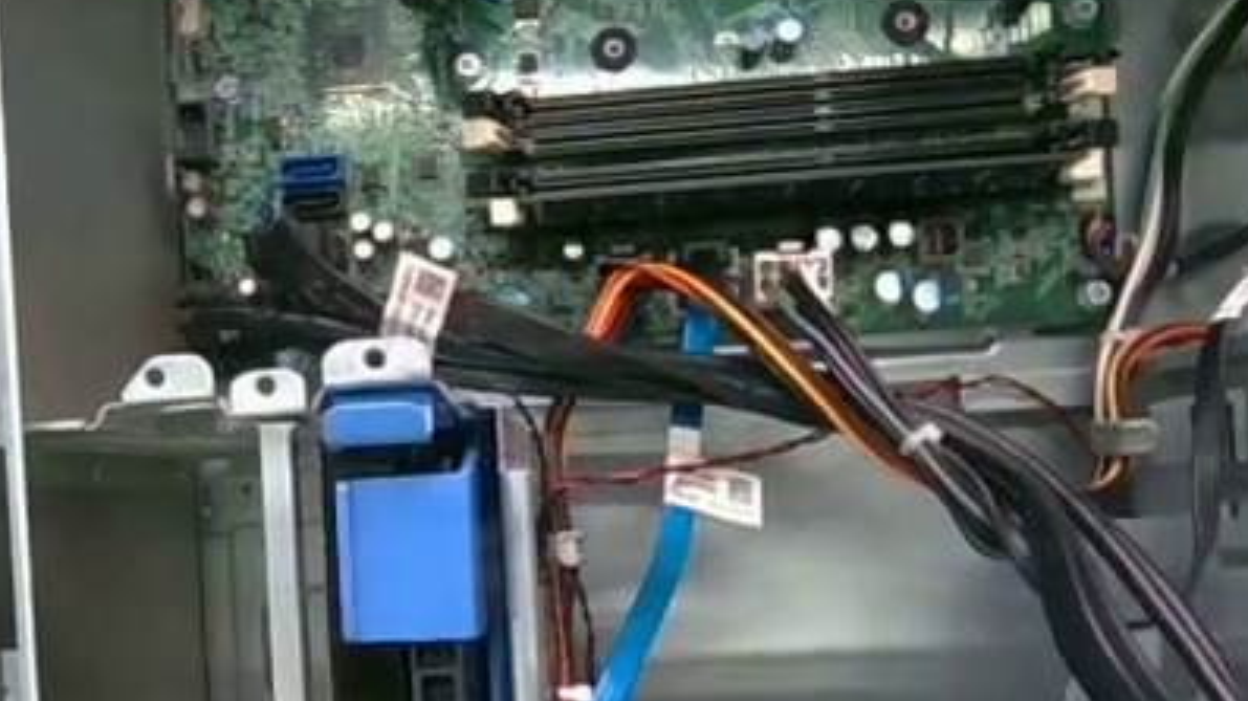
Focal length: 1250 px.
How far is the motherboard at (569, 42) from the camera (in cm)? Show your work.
Actual size ≈ 24.7 cm
Edge pixels: (174, 42), (1111, 42)
Size in the image = 1111 - 174 = 937 px
Distance from the camera = focal length × actual size / size in the image = 1250 × 24.7 / 937 = 33.0 cm
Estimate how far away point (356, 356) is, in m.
0.197
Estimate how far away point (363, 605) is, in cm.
19.9
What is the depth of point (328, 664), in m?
0.210
